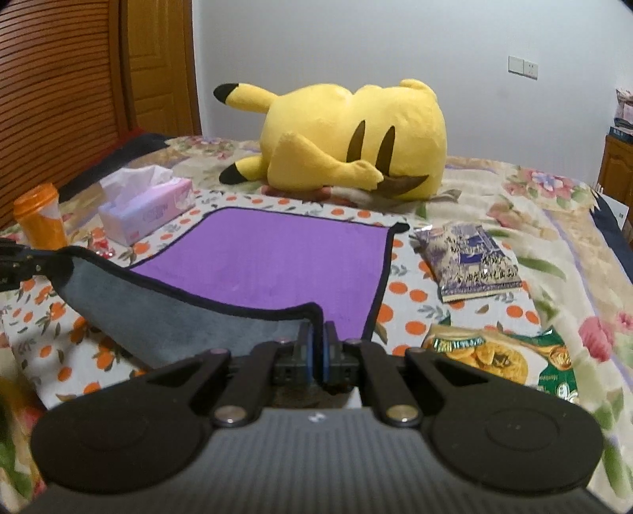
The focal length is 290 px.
What distance separates pixel (365, 494) from the camera? I need it in cm. Answer in a sentence.
=> It's about 3.5 centimeters away.
What distance separates pixel (220, 253) from the camera? I need it in cm. Answer in a sentence.
=> It's about 35.9 centimeters away.
What distance separates pixel (556, 170) from the camera? I need it in cm. Answer in a sentence.
=> It's about 115.1 centimeters away.
What distance separates pixel (515, 118) from the camera? I need it in cm. Answer in a sentence.
=> It's about 112.2 centimeters away.
What distance separates pixel (401, 142) from the camera? I need it in cm. Answer in a sentence.
=> It's about 45.9 centimeters away.
What distance separates pixel (249, 65) from the camera? I need it in cm. Answer in a sentence.
=> It's about 145.8 centimeters away.
Tell me the distance between the camera and pixel (90, 177). I need it in cm. Answer in a sentence.
=> Pixel (90, 177) sits about 62.2 centimeters away.
